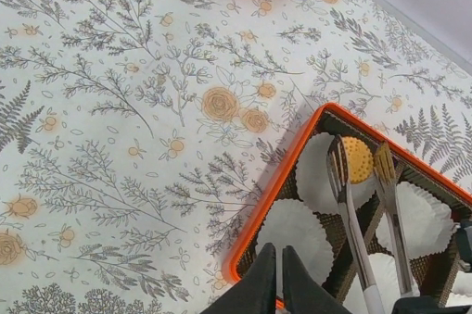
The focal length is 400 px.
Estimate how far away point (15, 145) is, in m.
0.359
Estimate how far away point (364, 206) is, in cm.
42.7
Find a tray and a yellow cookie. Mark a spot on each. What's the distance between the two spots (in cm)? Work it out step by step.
Tray: at (433, 269), depth ≈ 43.8 cm
Yellow cookie: at (359, 155), depth ≈ 42.2 cm
Offset across the image ≈ 15.0 cm
Depth offset = 43.8 − 42.2 = 1.6 cm
Total distance = √(offset across the image² + depth offset²) = √(15.0² + 1.6²) = 15.1 cm
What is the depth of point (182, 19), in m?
0.430
